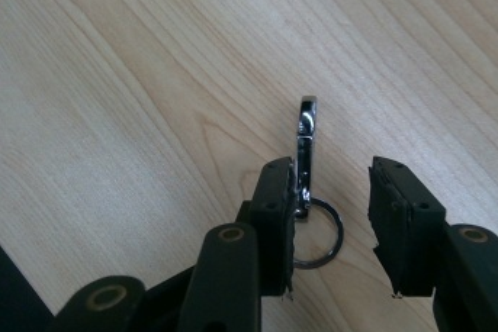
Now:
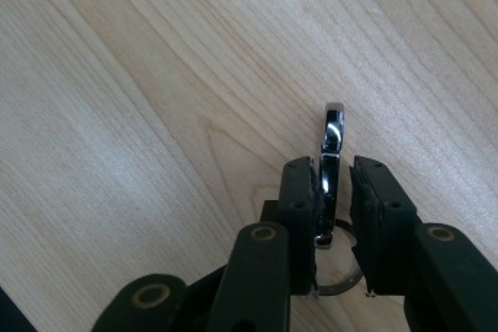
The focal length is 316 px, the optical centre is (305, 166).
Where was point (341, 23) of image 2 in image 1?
[317, 33]
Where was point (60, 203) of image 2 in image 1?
[72, 190]
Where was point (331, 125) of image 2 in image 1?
[306, 113]
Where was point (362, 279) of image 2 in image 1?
[339, 254]
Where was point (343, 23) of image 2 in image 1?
[318, 33]
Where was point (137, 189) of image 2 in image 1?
[140, 176]
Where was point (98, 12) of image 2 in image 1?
[111, 27]
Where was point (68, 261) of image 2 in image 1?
[78, 242]
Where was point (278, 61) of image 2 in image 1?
[263, 65]
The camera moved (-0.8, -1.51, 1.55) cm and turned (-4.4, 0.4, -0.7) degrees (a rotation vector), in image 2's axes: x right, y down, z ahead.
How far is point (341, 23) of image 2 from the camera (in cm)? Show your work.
In image 1: (317, 33)
Lens distortion: small
Without the rotation = (317, 33) rotated by (4.4, -0.4, 0.7) degrees = (317, 4)
Parallax in x = 317 - 341 = -24 px
Pixels from centre = 317 - 305 = 12 px
Depth = (focal length · move right - pixels from centre · move ahead) / parallax = (316 · (-0.8) - 12 · 1.55) / (-24) = (-252.8 - 18.6) / (-24) = -271.4 / (-24) = 11.3 cm
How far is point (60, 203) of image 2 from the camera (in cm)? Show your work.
In image 1: (72, 190)
Lens distortion: small
Without the rotation = (72, 190) rotated by (4.4, -0.4, 0.7) degrees = (69, 163)
Parallax in y = 163 - 203 = -40 px
Pixels from centre = 163 - 166 = -3 px
Depth = (focal length · move down - pixels from centre · move ahead) / parallax = (316 · (-1.51) - (-3) · 1.55) / (-40) = (-477.16 - (-4.65)) / (-40) = -472.51 / (-40) = 11.8 cm
